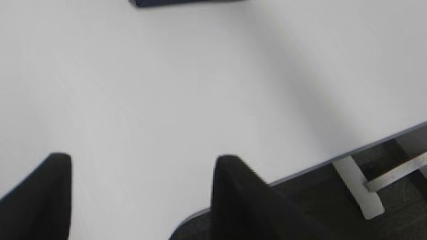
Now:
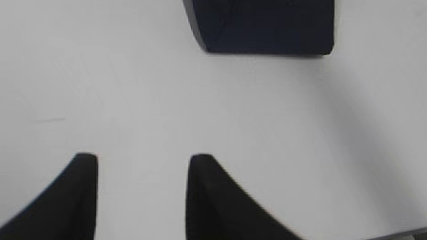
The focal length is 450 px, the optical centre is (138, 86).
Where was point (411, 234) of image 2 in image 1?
[349, 154]
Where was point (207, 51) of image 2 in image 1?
[138, 6]
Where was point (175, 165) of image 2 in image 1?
[121, 127]
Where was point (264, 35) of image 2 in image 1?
out of view
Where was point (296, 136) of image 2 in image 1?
[234, 80]
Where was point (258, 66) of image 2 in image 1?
[190, 16]
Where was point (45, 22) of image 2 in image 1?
out of view
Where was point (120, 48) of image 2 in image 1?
[47, 15]
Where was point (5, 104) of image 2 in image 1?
out of view
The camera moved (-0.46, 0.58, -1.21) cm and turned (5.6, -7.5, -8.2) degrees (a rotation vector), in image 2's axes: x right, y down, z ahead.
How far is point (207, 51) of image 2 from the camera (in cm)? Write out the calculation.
Match in image 1: (138, 6)
Lens distortion: small
Without the rotation = (138, 6) rotated by (-5.6, 7.5, 8.2) degrees = (205, 55)
Disparity in y = 55 − 51 = 4 px, too small to triangulate
Depth ≈ 48.6 cm
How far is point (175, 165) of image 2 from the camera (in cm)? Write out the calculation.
Match in image 1: (121, 127)
Lens distortion: small
Without the rotation = (121, 127) rotated by (-5.6, 7.5, 8.2) degrees = (171, 173)
Disparity in y = 173 − 165 = 8 px, too small to triangulate
Depth ≈ 40.3 cm
